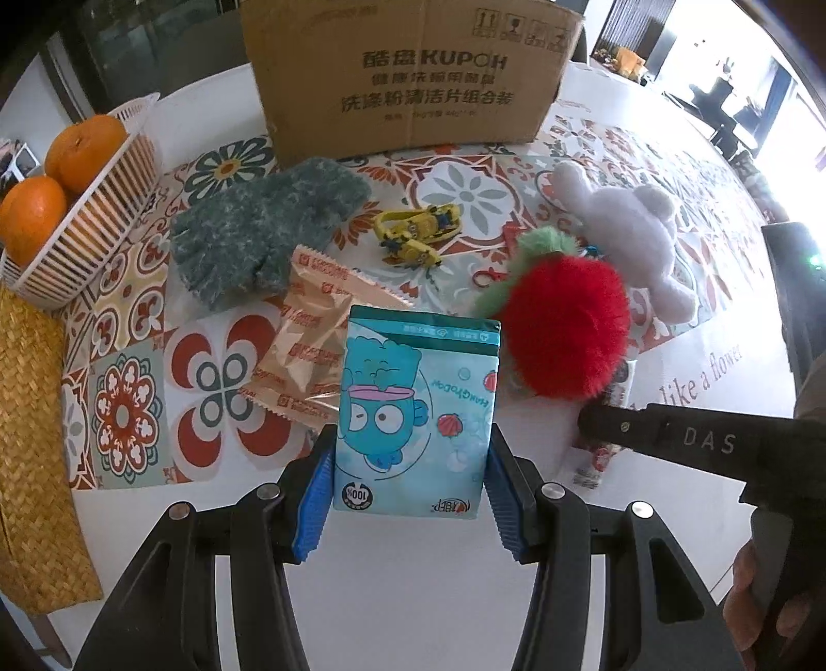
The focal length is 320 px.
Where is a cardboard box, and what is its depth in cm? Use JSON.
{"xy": [413, 77], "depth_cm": 15.4}
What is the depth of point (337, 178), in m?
0.176
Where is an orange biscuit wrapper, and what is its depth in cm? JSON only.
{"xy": [315, 340], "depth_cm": 14.2}
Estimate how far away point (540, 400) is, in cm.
17.2
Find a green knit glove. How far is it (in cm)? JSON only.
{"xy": [263, 232], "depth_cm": 15.9}
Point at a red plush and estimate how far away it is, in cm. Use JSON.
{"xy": [565, 330], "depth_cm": 13.3}
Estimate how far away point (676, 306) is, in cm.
16.3
